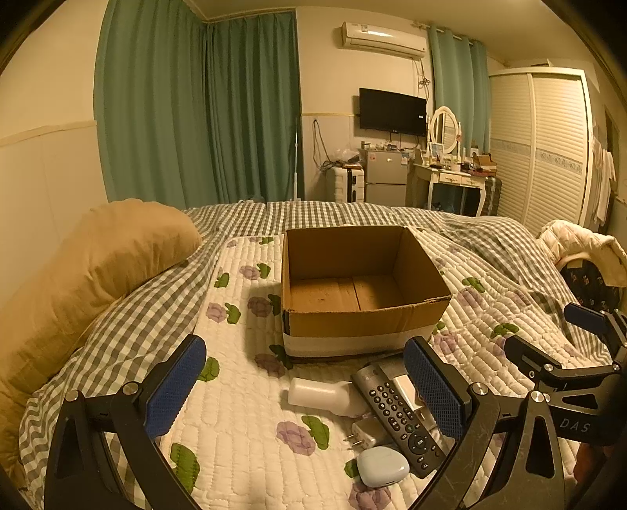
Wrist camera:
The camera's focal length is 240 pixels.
Input: Judge whether the white plug charger at (368,434) lies more than 14 cm away from the camera. Return a boolean.
Output: True
Input: Estimate the distance between the camera and the floral quilt at (243,432). (Unit: cm)
Output: 17.8
Input: What is the Euclidean distance between the white bottle at (323,395) and the white plug charger at (368,434)? (Unit: cm)
Output: 6.9
Input: Figure out the depth difference between the spot at pixel (222,108) and the closer pale blue earbud case at (382,466)
(Unit: cm)
Output: 178.1
Input: Order the empty open cardboard box at (355,314) and the spot at pixel (202,81) by distance to the camera: which is closest?
Output: empty open cardboard box at (355,314)
Input: Which is closest to the camera between the black TV remote at (398,416) and the white bottle at (323,395)?
Output: black TV remote
Input: The spot at pixel (135,161) vs the spot at pixel (107,337): how much deeper into the scene is the first? (Unit: cm)
Output: 79.8
Input: Which is nearer to us in this shot, the spot at pixel (286,430) or the spot at pixel (193,135)?
Output: spot at pixel (286,430)
